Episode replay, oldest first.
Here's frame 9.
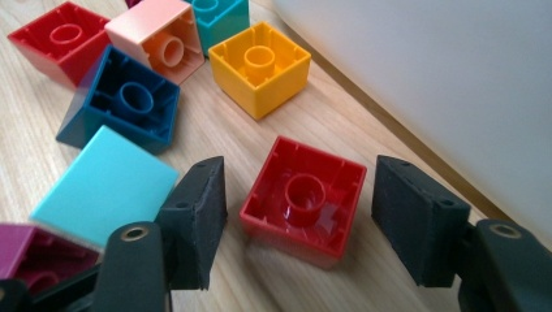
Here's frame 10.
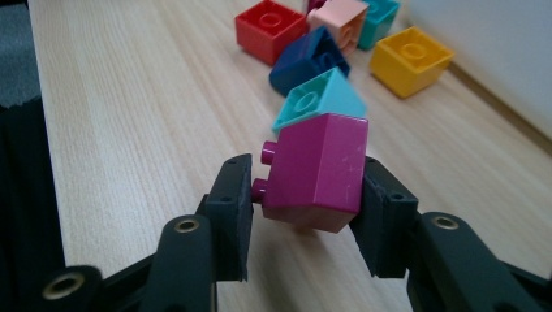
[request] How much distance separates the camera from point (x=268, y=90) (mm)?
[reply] 170 millimeters
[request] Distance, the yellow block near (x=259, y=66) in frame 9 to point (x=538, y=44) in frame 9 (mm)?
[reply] 86 millimeters
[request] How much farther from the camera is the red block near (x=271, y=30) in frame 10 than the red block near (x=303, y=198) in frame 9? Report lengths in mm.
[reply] 71 millimeters
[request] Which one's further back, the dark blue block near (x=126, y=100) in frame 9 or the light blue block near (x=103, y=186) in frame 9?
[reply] The dark blue block
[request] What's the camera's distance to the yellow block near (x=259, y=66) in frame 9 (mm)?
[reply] 117 millimeters
